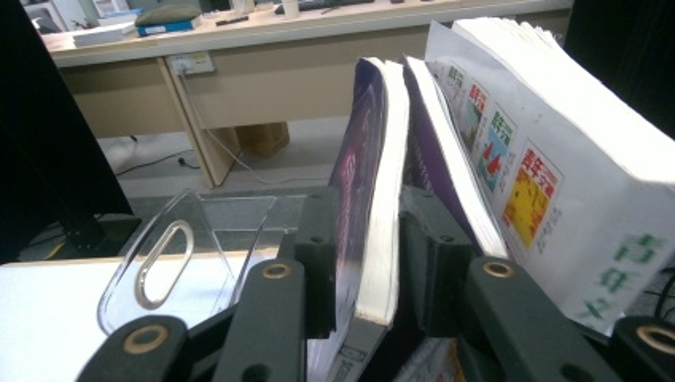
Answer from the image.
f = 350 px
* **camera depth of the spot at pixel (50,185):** 1273 millimeters
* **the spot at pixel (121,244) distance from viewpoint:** 1441 millimeters
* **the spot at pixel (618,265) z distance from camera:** 83 millimeters
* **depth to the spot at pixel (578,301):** 93 millimeters
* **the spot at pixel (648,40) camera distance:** 927 millimeters
